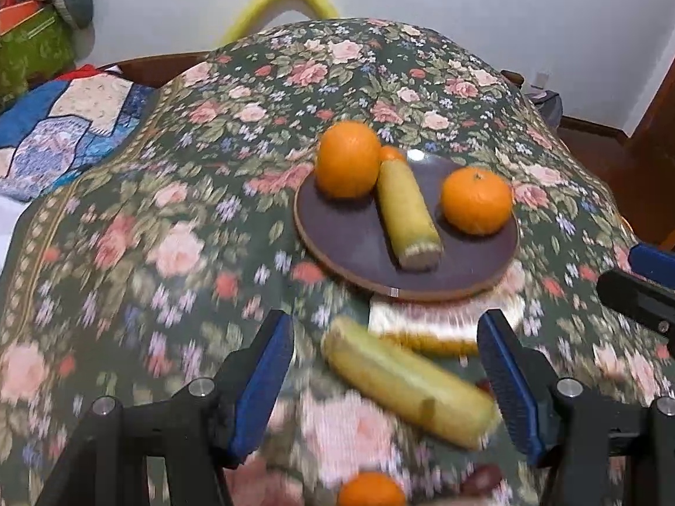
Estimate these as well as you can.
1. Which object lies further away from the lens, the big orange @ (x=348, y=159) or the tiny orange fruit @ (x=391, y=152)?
tiny orange fruit
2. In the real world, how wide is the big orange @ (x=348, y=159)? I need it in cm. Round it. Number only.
5
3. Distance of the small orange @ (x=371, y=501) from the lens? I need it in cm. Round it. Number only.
13
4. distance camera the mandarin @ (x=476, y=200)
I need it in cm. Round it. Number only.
28
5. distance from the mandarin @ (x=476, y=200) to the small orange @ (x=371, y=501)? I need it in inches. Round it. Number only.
9
